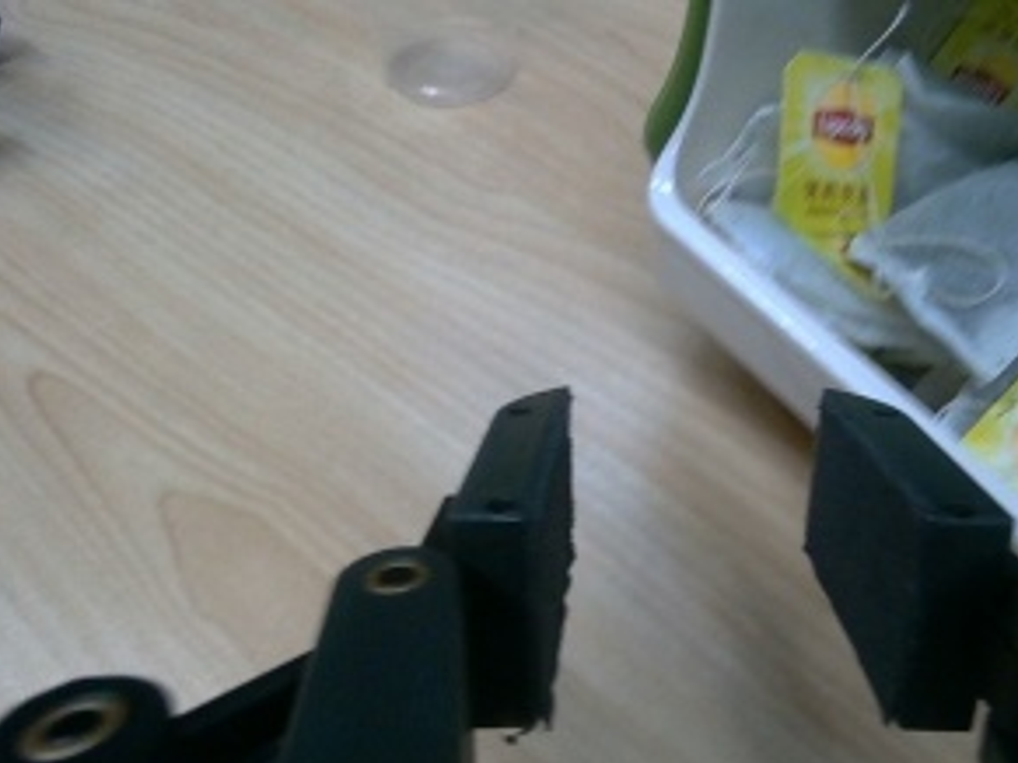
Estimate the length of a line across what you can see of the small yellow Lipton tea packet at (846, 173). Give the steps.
True size ≈ 2.1 cm
Opposite edges: (783, 168), (891, 178)
Size in pixels = √((891 − 783)² + (178 − 168)²) = 108 px
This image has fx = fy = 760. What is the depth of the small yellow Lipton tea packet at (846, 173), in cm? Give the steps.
Distance from the camera = focal length × true size / size in pixels = 760 × 2.1 / 108 = 14.8 cm
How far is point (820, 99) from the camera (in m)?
0.149
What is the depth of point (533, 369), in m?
0.202
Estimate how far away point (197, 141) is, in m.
0.257
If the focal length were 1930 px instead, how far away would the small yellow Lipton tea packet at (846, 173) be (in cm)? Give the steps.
Distance from the camera = focal length × true size / size in pixels = 1930 × 2.1 / 108 = 37.5 cm
